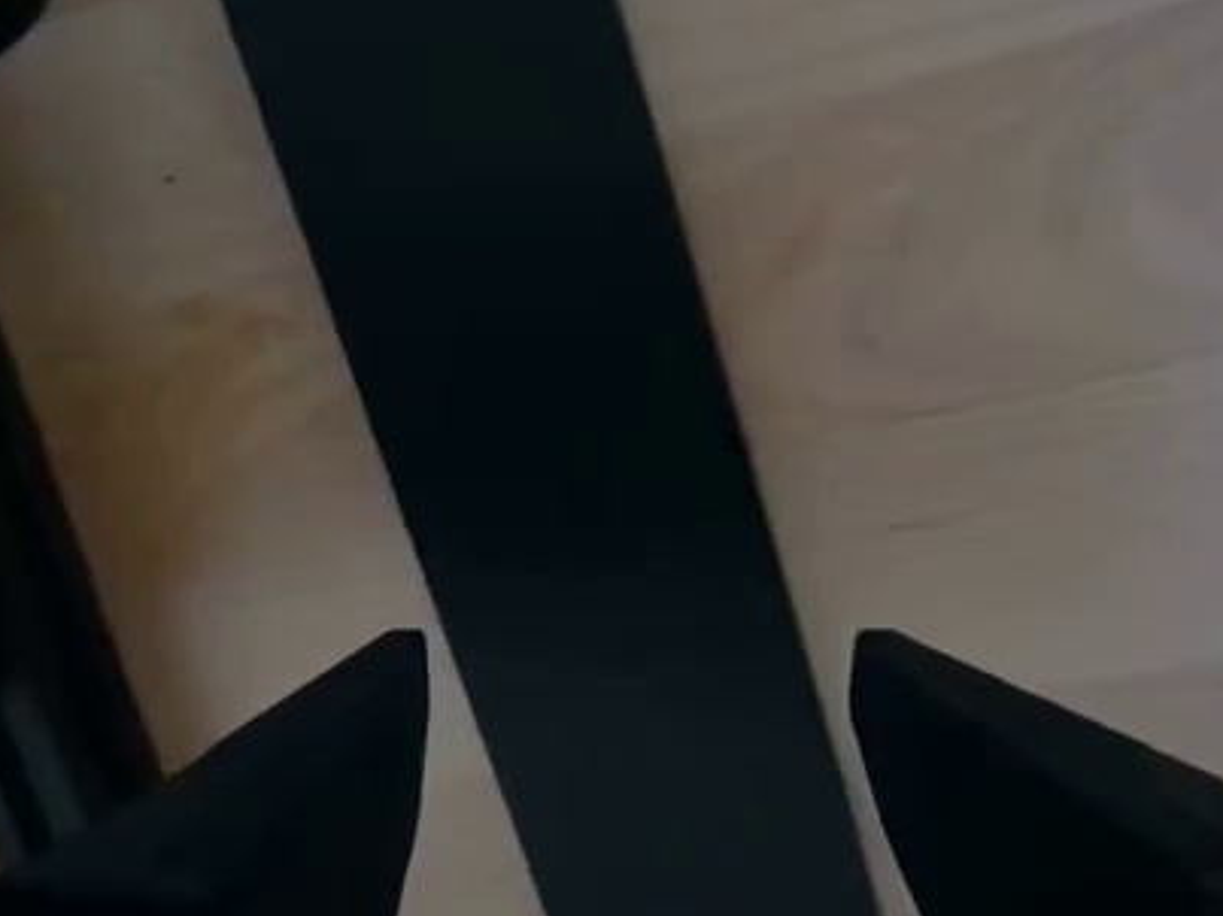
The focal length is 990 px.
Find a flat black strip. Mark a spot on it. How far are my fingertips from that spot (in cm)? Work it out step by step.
Where the fingertips would meet: at (647, 671), depth ≈ 11.0 cm
Flat black strip: at (523, 401), depth ≈ 14.4 cm
Ahead = object depth − fingertip depth = 14.4 − 11.0 = 3.4 cm
Right of the fingertips ≈ -1.5 cm
Down from the fingertips ≈ -3.3 cm
Total distance = √(ahead² + right² + down²) = √(3.4² + (-1.5)² + (-3.3)²) = 5.0 cm
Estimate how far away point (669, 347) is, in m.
0.139
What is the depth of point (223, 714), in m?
0.165
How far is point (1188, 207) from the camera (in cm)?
12.7
